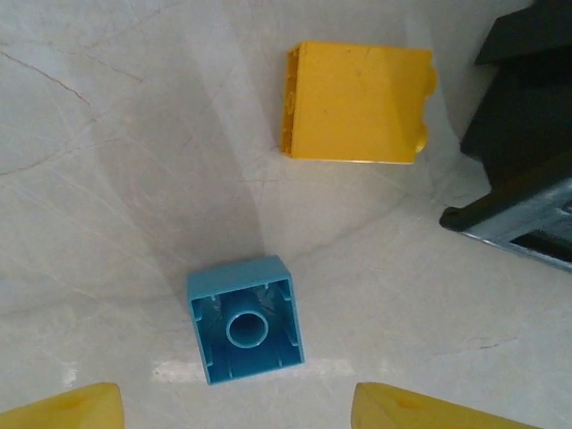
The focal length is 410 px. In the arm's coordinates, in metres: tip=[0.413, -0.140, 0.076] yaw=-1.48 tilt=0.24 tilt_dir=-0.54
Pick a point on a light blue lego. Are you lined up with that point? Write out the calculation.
Light blue lego: pixel (246, 334)
Where the gripper would land: (219, 329)
Gap right in the picture ≈ 0.008 m
Gap up in the picture ≈ -0.001 m
Picture right, in the arm's axes = (cos(yaw), sin(yaw)) = (cos(-1.48), sin(-1.48)) = (0.091, -0.996)
Picture up, in the arm's axes = (-sin(yaw), cos(yaw)) = (0.996, 0.091)
Move = gap right × picture right + gap up × picture up = 0.008 × (0.091, -0.996) + (-0.001) × (0.996, 0.091) = (0.000, -0.008) m
Goal = tip + move = (0.413, -0.140) + (0.000, -0.008) = (0.413, -0.148) m
Length of the move = √(0.000² + (-0.008)²) = 0.008 m
Lined up (within 0.02 m)? 0.008 < 0.02, so yes
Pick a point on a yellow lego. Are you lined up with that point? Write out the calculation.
Yellow lego: pixel (354, 102)
Where the gripper would land: (219, 329)
Gap right in the picture ≈ 0.040 m
Gap up in the picture ≈ 0.068 m
Picture right, in the arm's axes = (cos(yaw), sin(yaw)) = (cos(-1.48), sin(-1.48)) = (0.091, -0.996)
Picture up, in the arm's axes = (-sin(yaw), cos(yaw)) = (0.996, 0.091)
Move = gap right × picture right + gap up × picture up = 0.040 × (0.091, -0.996) + 0.068 × (0.996, 0.091) = (0.071, -0.034) m
Goal = tip + move = (0.413, -0.140) + (0.071, -0.034) = (0.484, -0.174) m
Length of the move = √(0.071² + (-0.034)²) = 0.079 m
Lined up (within 0.02 m)? 0.079 ≥ 0.02, so no
